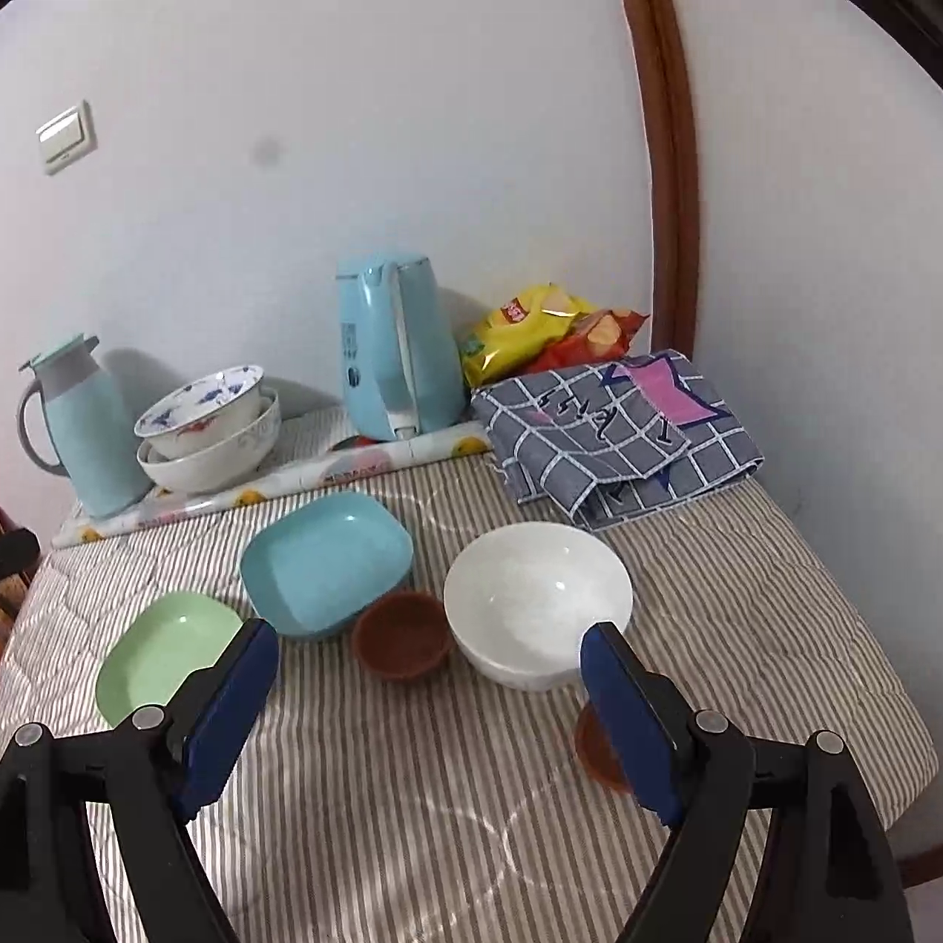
<question>I'm curious, is the blue kettle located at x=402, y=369 narrower than 0.17 m? Return JSON.</question>
<answer>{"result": true}</answer>
<question>The green plate located at x=183, y=633 stays where it is. Does the brown bowl located at x=591, y=744 need to be moved left or right to reach it? Return JSON.</question>
<answer>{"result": "left"}</answer>
<question>What is the depth of the blue plate located at x=336, y=553 relative to the brown bowl located at x=591, y=744, as seen from the camera: closer or farther? Return JSON.</question>
<answer>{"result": "farther"}</answer>
<question>When the blue plate located at x=336, y=553 is moved to the brown bowl located at x=591, y=744, does it go right or left in the photo? Return JSON.</question>
<answer>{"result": "right"}</answer>
